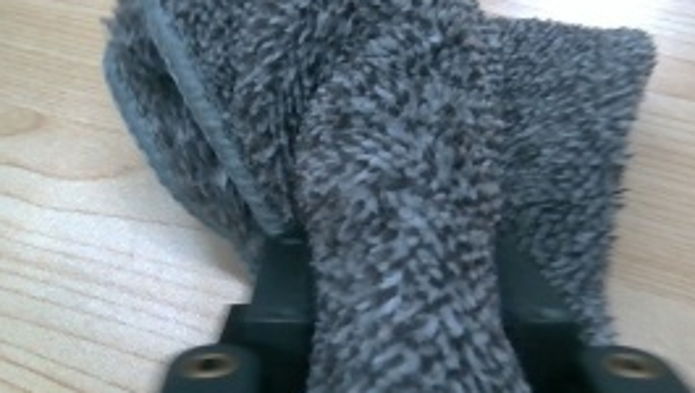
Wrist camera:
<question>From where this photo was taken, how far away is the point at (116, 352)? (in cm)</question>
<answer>11.4 cm</answer>
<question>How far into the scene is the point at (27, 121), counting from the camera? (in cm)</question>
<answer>14.5 cm</answer>
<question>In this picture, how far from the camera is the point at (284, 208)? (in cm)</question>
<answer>9.2 cm</answer>
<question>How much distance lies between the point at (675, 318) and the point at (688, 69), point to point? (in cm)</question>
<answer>6.8 cm</answer>
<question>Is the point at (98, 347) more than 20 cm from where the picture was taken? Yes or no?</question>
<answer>No</answer>
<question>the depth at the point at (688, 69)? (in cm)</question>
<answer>14.6 cm</answer>
